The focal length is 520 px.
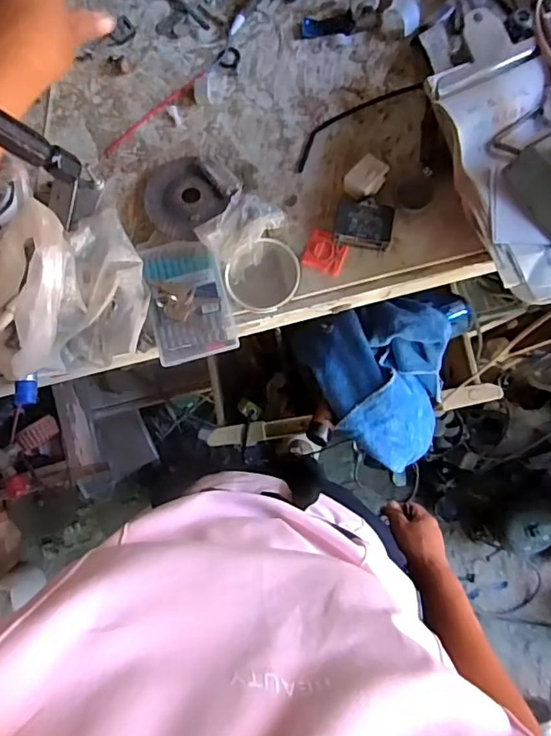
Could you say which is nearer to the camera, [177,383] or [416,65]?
[416,65]

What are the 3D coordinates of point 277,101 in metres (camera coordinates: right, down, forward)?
(0.000, -0.243, 0.471)

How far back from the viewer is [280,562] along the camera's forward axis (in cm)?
32.6

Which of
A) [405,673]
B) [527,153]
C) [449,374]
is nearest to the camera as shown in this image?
[405,673]

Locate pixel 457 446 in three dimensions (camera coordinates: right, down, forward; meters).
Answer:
(0.422, 0.186, 1.279)

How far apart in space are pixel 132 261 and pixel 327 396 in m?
0.317

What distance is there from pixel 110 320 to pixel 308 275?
0.567 ft

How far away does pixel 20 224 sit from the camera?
36.4cm

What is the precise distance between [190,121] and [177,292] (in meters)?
0.166

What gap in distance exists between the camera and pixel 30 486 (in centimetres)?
71.2

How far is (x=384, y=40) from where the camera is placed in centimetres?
47.6

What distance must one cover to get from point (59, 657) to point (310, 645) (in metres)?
0.125

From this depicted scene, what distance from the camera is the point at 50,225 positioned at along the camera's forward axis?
0.357 meters

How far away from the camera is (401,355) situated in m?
0.659

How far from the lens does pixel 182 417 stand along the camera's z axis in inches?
51.92

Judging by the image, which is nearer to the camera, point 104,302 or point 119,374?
point 104,302

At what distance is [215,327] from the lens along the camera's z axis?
0.441 metres

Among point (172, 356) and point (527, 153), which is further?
point (172, 356)

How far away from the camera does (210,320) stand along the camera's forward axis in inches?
17.37

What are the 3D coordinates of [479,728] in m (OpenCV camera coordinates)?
(0.095, 0.170, 0.258)

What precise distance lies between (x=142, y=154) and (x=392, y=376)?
0.366 meters

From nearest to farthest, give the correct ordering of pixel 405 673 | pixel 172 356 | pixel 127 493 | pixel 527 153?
1. pixel 405 673
2. pixel 527 153
3. pixel 172 356
4. pixel 127 493

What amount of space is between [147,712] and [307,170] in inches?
16.28
